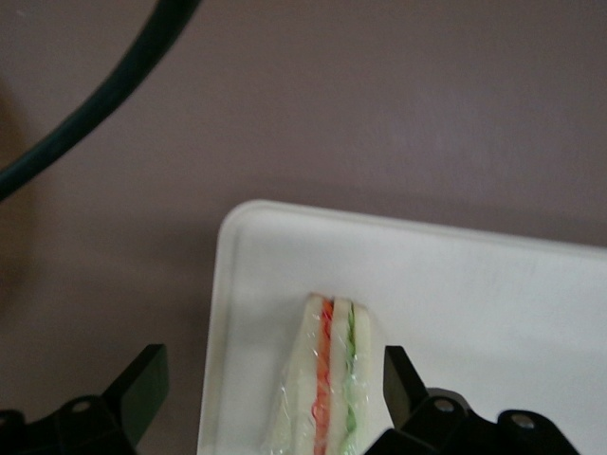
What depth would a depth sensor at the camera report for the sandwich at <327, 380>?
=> Close to 24.4 cm.
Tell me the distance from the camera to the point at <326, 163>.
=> Approximately 27.6 cm.
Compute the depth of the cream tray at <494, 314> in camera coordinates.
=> It's 27.1 cm away.
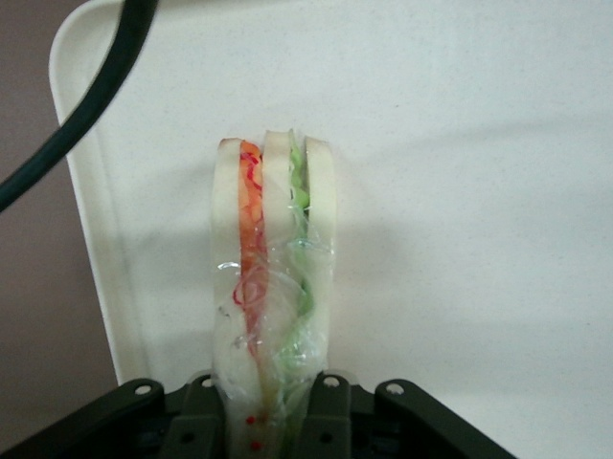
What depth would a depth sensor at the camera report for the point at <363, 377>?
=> Close to 19.5 cm.
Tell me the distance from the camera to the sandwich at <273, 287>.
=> Approximately 12.4 cm.
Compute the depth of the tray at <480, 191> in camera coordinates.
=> It's 17.2 cm away.
